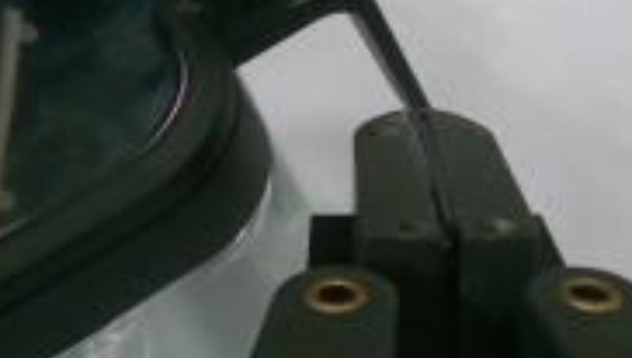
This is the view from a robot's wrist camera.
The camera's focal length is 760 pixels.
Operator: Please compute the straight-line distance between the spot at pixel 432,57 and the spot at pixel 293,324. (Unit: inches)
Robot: About 5.6 inches
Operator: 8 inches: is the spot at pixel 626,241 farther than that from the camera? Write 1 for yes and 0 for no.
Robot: 0
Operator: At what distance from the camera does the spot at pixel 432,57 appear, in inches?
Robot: About 7.8 inches
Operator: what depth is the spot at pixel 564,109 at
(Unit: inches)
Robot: About 7.1 inches
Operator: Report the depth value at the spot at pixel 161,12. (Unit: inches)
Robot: About 4.0 inches
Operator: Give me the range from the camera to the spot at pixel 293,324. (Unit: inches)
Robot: About 2.7 inches
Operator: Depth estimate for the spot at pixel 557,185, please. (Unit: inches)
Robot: About 6.7 inches
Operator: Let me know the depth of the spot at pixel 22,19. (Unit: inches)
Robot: About 4.4 inches
